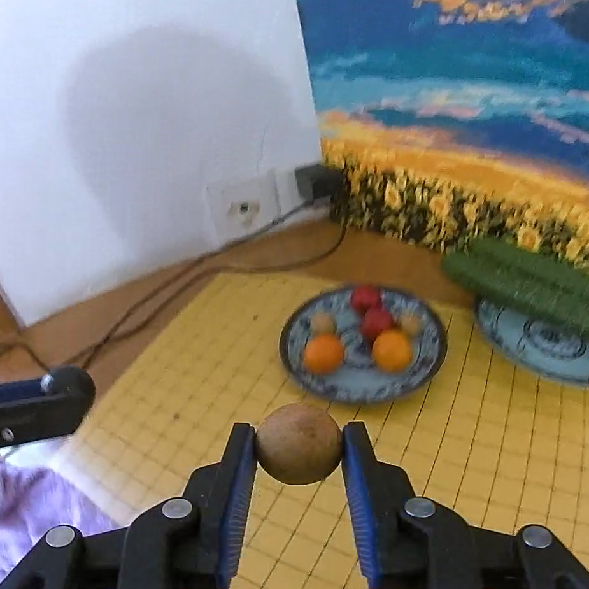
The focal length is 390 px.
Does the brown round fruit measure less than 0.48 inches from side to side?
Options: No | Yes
No
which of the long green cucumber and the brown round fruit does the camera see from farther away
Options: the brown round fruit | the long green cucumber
the long green cucumber
